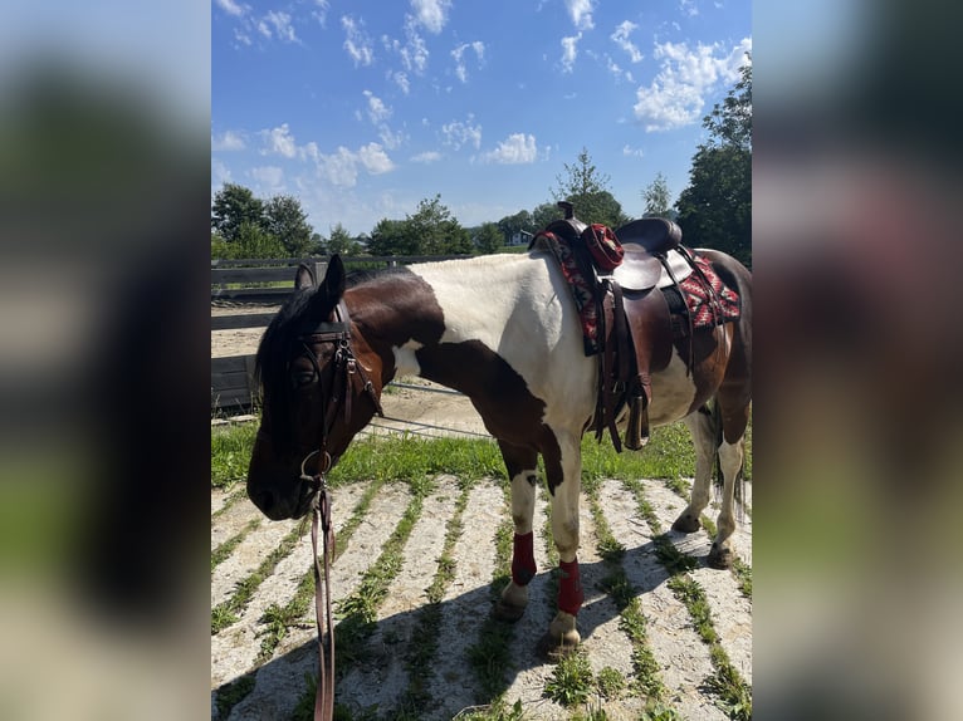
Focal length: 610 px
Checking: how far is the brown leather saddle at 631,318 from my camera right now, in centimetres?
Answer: 201.0
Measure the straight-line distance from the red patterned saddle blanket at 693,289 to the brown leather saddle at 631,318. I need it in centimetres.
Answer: 35.9
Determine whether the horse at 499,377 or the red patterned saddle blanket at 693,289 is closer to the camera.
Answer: horse
